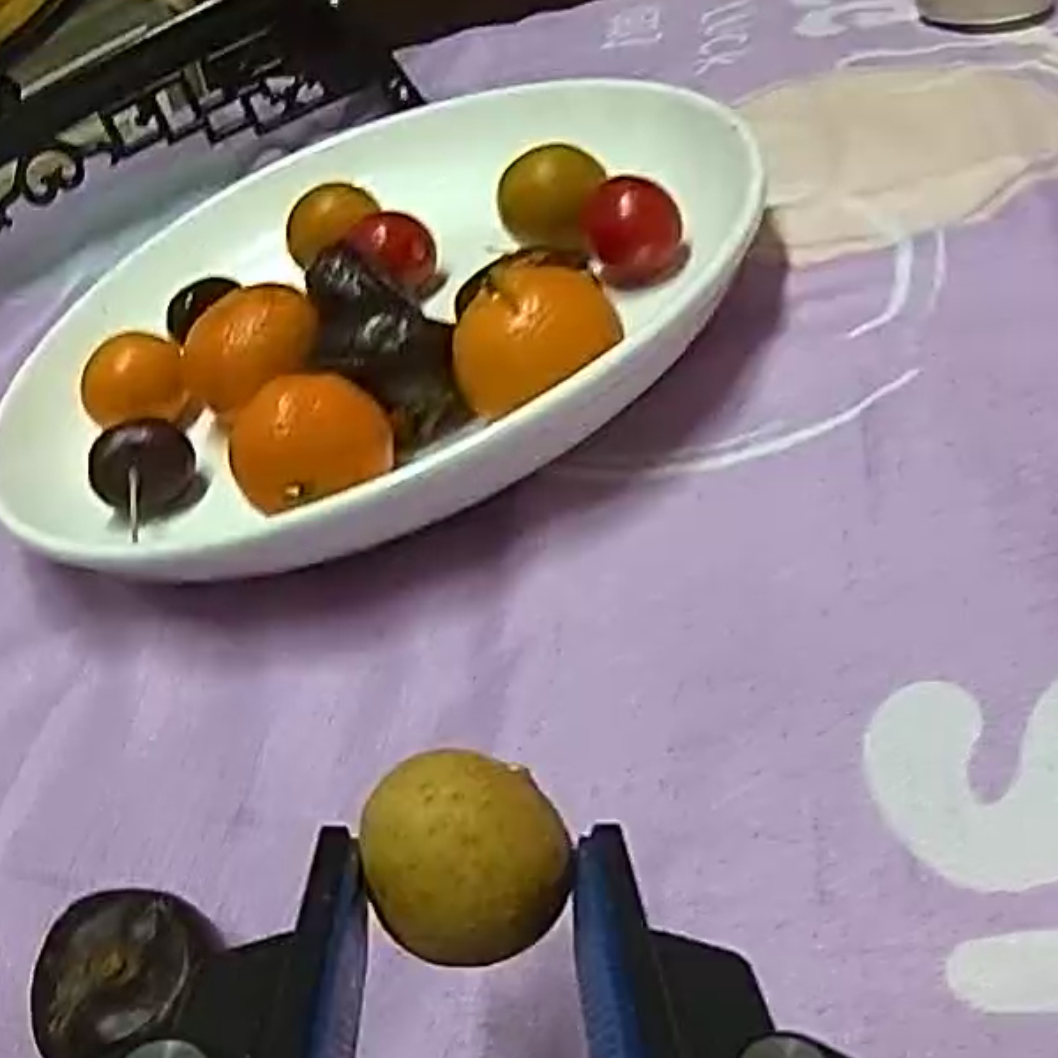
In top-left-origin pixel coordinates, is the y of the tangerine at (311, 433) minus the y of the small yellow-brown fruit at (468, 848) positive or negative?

negative

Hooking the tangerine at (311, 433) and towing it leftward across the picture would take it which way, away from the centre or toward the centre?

away from the centre

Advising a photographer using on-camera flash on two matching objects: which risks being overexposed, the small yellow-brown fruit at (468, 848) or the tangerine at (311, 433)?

the small yellow-brown fruit

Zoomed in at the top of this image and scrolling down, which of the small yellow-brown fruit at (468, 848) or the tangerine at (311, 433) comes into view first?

the tangerine

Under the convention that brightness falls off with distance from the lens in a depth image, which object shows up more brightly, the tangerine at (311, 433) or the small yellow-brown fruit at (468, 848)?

the small yellow-brown fruit

